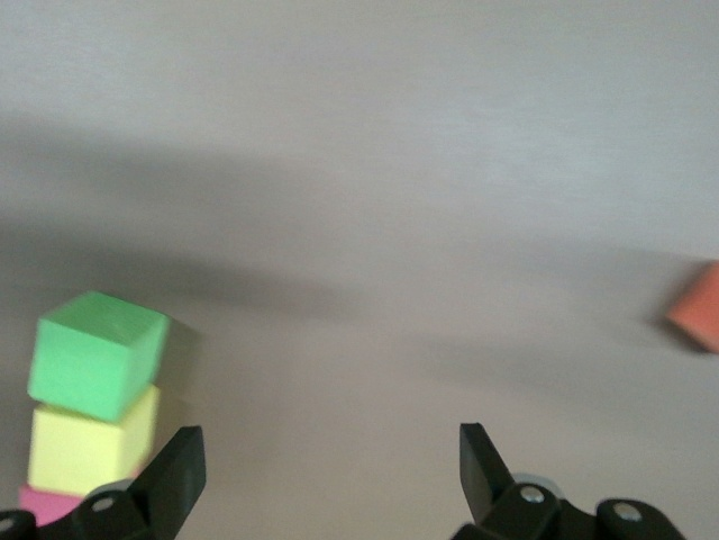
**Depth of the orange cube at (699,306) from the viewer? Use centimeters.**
33.0 centimeters.

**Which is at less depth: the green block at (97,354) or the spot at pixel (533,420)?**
The green block at (97,354).

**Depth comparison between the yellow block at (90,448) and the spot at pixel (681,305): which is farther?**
The spot at pixel (681,305).

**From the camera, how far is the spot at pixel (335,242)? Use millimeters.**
333 millimeters.

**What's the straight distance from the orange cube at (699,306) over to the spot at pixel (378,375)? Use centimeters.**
25.5 centimeters.

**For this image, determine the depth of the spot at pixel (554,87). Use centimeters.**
30.6 centimeters.

